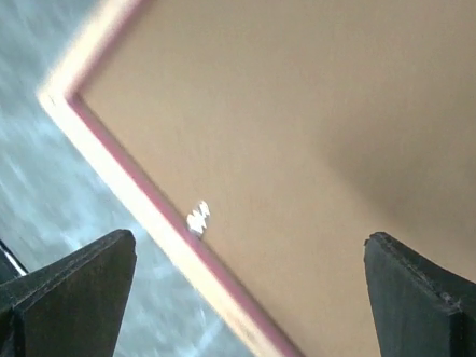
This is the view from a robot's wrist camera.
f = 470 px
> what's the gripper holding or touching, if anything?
it doesn't look like it's holding anything.
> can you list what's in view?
brown board with a pale wooden frame, grey-blue surface, two black gripper fingers
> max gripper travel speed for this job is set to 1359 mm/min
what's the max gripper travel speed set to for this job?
it's set to 1359 mm/min.
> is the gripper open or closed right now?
it's open
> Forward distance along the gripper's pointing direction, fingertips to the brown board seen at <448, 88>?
3.3 inches.
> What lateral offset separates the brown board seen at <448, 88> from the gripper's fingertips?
3.4 inches right.
